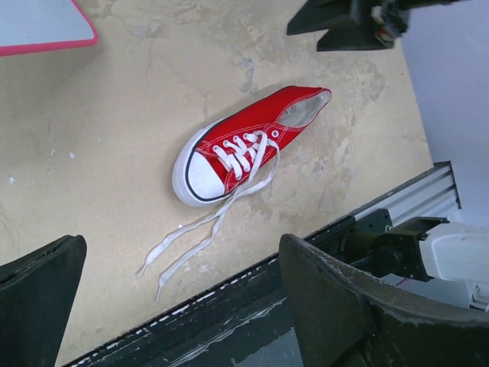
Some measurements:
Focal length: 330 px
the shoe at (227, 151) forward separation from fingertips along the gripper's pointing direction: 236 mm.
the shoe at (227, 151) L/R of the jaws: Right.
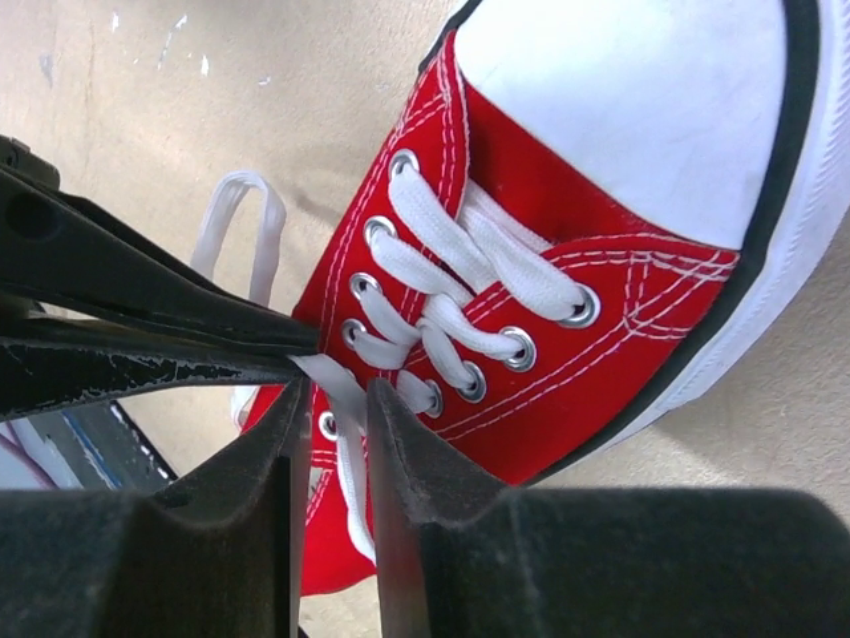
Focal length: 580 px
the shoe at (632, 145) L/R of the jaws: Right.
